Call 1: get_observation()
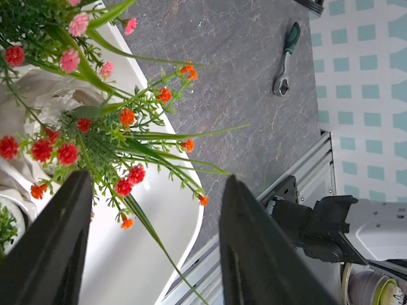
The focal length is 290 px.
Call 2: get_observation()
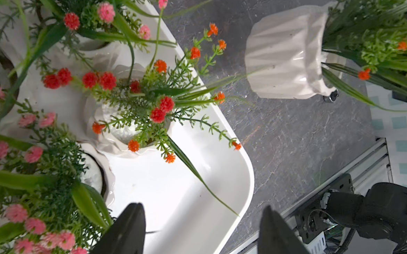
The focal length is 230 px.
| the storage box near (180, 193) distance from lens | 33 cm |
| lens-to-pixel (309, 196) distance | 51 cm |
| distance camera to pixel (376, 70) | 26 cm |
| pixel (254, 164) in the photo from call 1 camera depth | 58 cm |
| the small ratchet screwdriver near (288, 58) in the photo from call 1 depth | 70 cm |
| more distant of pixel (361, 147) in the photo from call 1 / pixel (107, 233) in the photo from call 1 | pixel (361, 147) in the photo from call 1 |
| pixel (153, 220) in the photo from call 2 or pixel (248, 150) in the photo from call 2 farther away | pixel (248, 150) in the photo from call 2 |
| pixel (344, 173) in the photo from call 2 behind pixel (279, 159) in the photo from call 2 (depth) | 12 cm |
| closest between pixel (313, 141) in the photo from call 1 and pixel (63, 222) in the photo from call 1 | pixel (63, 222) in the photo from call 1 |
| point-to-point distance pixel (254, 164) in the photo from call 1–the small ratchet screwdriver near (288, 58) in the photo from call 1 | 27 cm |
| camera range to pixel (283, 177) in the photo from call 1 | 67 cm |
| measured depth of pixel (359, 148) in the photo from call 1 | 79 cm |
